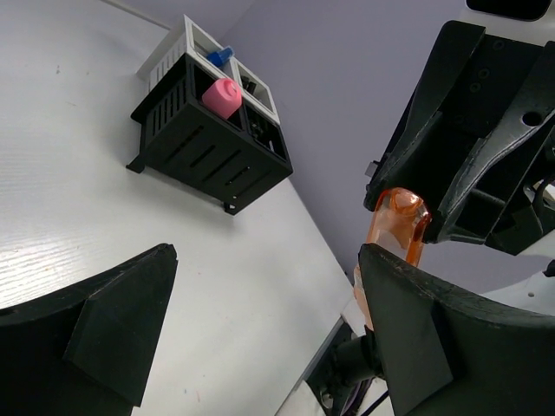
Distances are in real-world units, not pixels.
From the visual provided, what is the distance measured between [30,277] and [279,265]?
372 mm

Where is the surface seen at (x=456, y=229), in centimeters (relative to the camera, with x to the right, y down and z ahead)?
(8.9, 0.8, 17.0)

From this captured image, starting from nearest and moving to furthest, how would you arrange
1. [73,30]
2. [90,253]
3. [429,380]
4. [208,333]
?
[429,380], [90,253], [208,333], [73,30]

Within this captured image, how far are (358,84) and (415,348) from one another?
2.510 feet

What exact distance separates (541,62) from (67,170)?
1.337ft

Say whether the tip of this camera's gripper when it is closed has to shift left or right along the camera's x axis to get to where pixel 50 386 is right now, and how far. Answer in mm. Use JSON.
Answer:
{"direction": "left", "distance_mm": 43}

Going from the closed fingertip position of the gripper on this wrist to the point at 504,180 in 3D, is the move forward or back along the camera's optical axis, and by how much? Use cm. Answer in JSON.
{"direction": "forward", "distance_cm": 2.6}

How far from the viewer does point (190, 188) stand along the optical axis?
1.670 ft

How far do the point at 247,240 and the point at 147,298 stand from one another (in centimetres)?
43.6

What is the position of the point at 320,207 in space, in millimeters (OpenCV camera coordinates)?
(101, -13, 852)

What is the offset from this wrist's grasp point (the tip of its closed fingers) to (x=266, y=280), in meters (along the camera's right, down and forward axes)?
(-0.015, 0.090, 0.388)

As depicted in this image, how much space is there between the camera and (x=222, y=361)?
0.389 m

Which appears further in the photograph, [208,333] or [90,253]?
[208,333]

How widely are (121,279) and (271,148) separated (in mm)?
451

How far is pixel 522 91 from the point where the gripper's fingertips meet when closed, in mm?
142

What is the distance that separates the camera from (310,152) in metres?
0.841

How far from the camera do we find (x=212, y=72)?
0.458 meters

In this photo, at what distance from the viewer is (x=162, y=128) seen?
0.394m

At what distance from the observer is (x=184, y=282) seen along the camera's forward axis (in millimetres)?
407

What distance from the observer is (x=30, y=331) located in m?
0.065

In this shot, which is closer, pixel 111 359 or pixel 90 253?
pixel 111 359

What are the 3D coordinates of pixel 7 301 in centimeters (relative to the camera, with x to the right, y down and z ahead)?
(-21.2, 6.9, 26.1)

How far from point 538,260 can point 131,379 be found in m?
0.794

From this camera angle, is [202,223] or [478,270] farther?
[478,270]

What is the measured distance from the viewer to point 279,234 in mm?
644

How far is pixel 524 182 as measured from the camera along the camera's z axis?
256 millimetres

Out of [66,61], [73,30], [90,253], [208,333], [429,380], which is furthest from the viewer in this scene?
[73,30]
